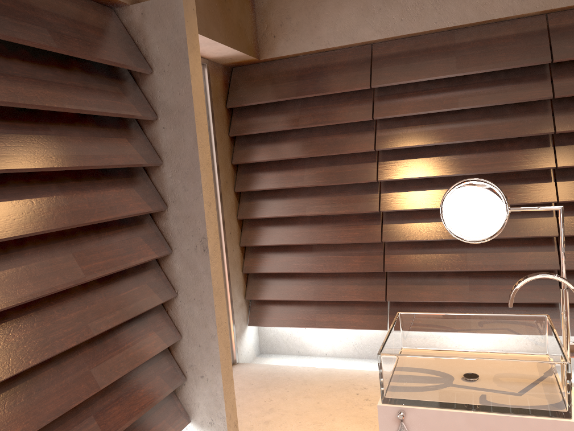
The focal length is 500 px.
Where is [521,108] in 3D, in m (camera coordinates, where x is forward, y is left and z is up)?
(2.86, -1.33, 0.61)

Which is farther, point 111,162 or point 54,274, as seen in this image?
point 111,162

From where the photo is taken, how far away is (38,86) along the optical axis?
62.1 inches

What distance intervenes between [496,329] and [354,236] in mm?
1807

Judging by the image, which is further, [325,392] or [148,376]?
[325,392]

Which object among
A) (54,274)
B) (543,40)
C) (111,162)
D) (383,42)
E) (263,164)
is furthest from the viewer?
(263,164)

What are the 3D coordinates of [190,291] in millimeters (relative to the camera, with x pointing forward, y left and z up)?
(2158, 411, -324)

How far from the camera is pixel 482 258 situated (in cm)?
298

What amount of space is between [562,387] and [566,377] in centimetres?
2

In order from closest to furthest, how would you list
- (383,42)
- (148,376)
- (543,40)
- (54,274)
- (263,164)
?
(54,274) → (148,376) → (543,40) → (383,42) → (263,164)

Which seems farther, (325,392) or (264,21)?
(264,21)

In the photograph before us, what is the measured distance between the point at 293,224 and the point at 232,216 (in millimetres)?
420

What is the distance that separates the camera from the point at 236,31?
3.04m

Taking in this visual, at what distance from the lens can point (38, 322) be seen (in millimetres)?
1558

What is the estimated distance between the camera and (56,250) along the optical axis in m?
1.65

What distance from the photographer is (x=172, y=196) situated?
213cm

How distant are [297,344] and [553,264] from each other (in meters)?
1.75

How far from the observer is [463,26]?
2950 millimetres

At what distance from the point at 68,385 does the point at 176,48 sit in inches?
52.0

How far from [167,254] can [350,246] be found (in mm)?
1480

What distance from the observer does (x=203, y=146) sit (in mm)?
2106

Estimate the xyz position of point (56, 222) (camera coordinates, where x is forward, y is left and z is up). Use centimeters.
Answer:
(158, 72, -2)

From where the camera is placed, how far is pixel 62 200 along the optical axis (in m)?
1.66
